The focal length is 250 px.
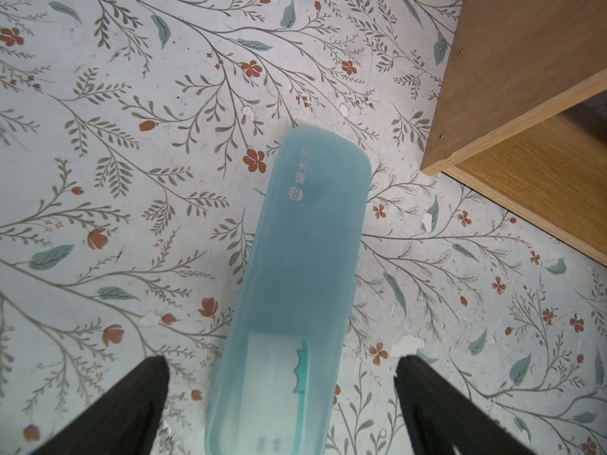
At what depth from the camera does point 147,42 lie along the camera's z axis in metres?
0.186

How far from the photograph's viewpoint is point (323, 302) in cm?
17.7

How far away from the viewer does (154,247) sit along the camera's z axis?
163 mm

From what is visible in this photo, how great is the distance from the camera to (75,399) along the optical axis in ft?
0.452

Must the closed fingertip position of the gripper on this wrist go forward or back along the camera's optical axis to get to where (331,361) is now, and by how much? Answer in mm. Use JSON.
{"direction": "forward", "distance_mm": 77}

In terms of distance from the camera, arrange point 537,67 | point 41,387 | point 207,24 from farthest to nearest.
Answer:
point 207,24, point 537,67, point 41,387

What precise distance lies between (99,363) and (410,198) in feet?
0.811

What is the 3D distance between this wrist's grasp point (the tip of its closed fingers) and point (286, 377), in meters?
0.072

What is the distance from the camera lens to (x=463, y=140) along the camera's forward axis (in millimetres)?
201

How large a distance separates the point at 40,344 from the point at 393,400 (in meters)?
0.226

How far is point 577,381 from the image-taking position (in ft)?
0.781

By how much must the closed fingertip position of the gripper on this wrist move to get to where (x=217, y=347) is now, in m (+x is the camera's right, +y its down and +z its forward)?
(-0.051, 0.023, 0.067)

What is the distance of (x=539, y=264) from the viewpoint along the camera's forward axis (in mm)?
252

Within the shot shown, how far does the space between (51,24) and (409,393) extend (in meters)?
0.297

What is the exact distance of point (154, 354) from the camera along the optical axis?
153mm

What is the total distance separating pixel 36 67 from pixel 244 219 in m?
0.169

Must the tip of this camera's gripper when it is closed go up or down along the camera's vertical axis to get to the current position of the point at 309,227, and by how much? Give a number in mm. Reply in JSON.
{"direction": "up", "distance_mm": 50}

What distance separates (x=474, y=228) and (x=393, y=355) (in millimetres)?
132

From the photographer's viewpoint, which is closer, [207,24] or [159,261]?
[159,261]

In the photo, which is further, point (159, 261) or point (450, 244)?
point (450, 244)

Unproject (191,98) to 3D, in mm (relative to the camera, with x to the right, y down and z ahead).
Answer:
(-85, -92, 188)

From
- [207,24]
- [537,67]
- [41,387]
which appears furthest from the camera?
[207,24]

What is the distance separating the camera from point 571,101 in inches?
5.66

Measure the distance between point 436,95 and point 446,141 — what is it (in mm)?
71

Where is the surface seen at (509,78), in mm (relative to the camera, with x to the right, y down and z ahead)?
(139, -95, 180)

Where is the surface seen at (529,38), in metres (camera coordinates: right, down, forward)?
(0.150, -0.118, 0.178)

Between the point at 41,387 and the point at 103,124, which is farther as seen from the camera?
the point at 103,124
